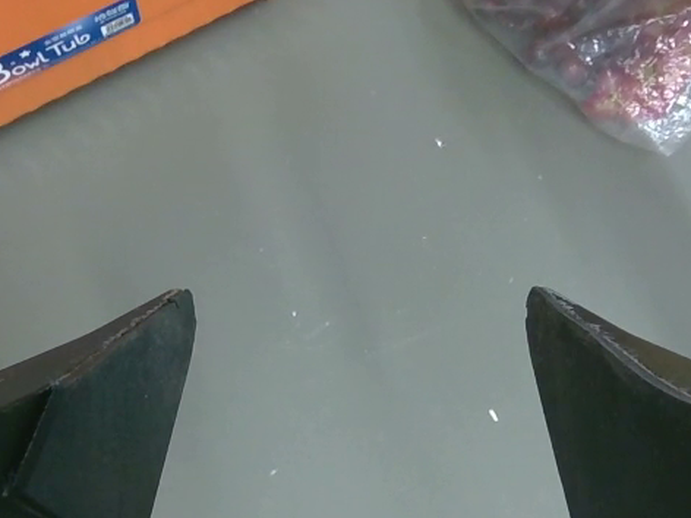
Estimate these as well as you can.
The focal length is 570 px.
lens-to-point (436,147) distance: 39.7 cm
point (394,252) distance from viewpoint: 37.9 cm
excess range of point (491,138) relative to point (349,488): 5.8 cm
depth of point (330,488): 34.6 cm
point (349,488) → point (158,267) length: 17.6 cm
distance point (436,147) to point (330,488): 23.2 cm
